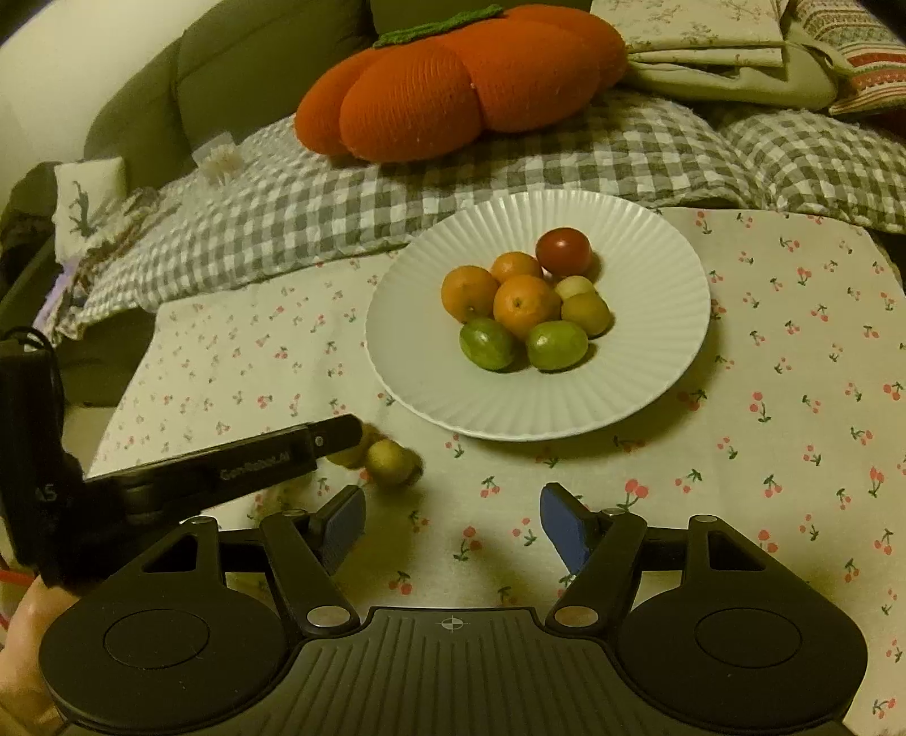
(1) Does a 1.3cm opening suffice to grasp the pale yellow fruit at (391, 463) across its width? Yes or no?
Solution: No
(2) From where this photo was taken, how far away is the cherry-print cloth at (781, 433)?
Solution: 18.0cm
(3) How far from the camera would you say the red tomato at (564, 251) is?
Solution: 25.4cm
